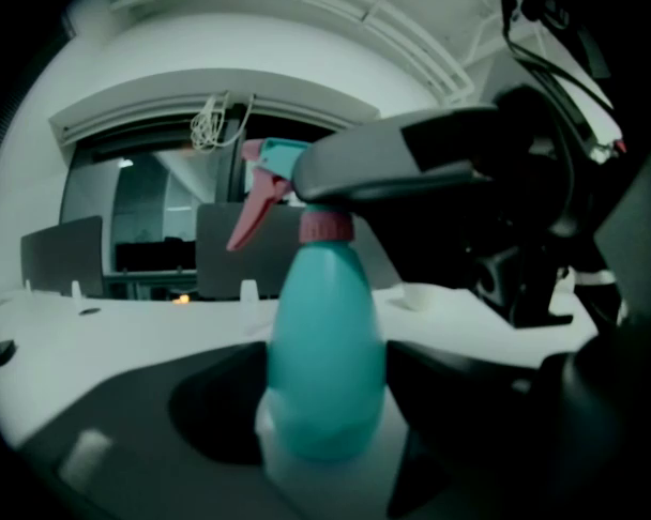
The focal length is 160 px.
Is the bottle at (324, 353) set back farther from the camera than the point at (439, 297)?
[A] Yes
[B] No
B
What's nearer the camera in this picture, the point at (217, 185) or the pink collar at (327, 227)?
[A] the pink collar at (327, 227)
[B] the point at (217, 185)
A
In this picture, how far from the camera is the point at (208, 331)?
[A] 11.3 cm
[B] 40.4 cm
[C] 21.3 cm
C
Could you estimate how far the point at (335, 227) is from the camera?
[A] 13.4 cm
[B] 8.0 cm
B
If I'm looking through this camera, how far away is the point at (190, 276)?
[A] 220.6 cm
[B] 102.3 cm
[C] 150.2 cm
B
Kindly provide the distance between the point at (439, 297) and the bottle at (324, 353).
[A] 27.5 cm
[B] 50.2 cm
B
Quick check: how far is the point at (208, 331) from the point at (398, 279)?
[A] 34.4 cm
[B] 56.6 cm
[C] 20.9 cm
B
